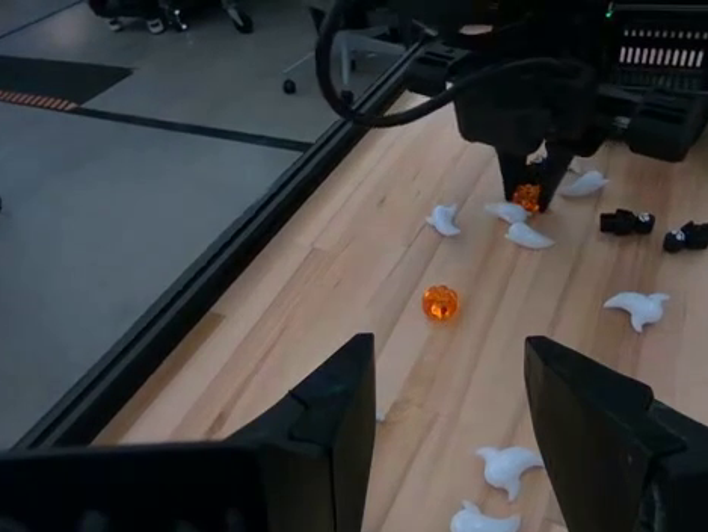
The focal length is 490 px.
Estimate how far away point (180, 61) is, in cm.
302.1
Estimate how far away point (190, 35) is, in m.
3.315
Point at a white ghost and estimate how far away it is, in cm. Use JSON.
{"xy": [512, 460], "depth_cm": 23.7}
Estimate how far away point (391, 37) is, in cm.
261.1
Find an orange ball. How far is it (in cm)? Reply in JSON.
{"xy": [440, 301], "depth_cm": 30.4}
